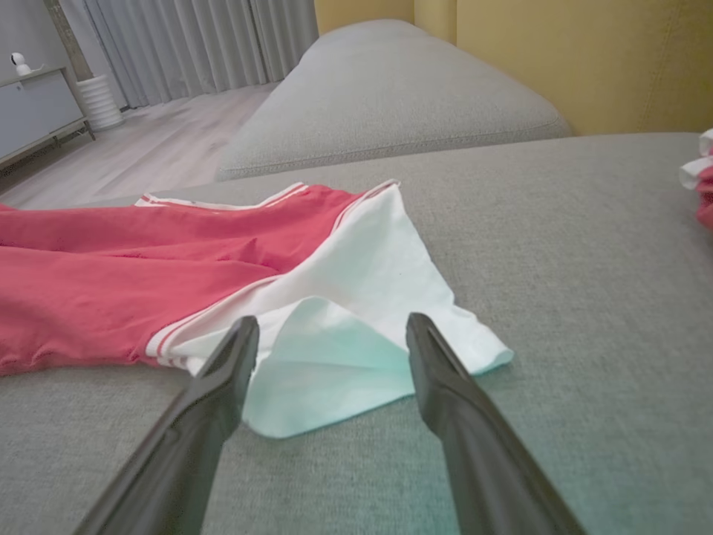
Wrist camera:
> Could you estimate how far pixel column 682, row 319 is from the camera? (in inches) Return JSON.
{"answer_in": 6.5}
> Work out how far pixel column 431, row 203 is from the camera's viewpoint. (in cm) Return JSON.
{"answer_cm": 26.8}
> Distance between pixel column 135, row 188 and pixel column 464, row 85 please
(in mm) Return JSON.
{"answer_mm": 1479}
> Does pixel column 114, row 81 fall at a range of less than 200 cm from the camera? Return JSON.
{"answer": false}
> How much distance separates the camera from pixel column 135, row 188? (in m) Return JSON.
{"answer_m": 1.572}
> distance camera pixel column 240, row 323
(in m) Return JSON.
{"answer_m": 0.100}
